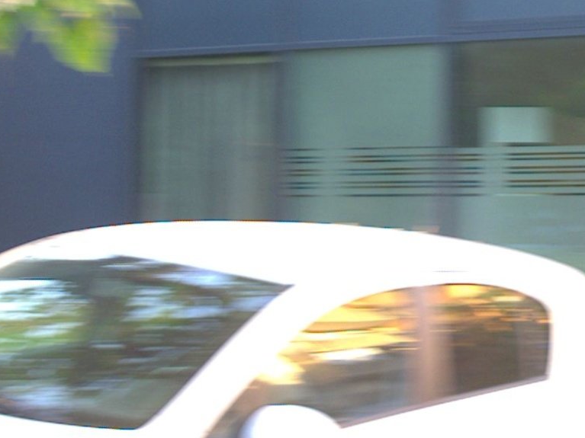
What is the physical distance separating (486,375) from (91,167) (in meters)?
16.2

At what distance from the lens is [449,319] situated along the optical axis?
8.58 metres

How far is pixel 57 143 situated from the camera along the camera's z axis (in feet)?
81.9

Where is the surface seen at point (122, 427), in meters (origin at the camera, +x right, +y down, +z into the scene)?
(-0.49, 0.60, 7.57)

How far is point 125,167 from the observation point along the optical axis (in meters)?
24.4

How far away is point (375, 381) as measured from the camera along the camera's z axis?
8.49 m

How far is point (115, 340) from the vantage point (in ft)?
30.2

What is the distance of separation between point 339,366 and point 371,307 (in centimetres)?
41

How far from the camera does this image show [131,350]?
925cm

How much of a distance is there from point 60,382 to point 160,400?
803mm

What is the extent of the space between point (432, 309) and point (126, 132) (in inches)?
632

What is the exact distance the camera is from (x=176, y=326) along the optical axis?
314 inches

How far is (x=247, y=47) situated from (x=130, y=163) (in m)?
1.82

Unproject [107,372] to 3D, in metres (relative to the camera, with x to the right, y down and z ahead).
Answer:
(-0.64, 0.53, 9.09)

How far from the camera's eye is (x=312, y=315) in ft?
26.5

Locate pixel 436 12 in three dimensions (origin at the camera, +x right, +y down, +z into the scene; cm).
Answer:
(121, -173, 2205)

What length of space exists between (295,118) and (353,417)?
18.6 m

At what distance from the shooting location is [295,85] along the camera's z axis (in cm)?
2690
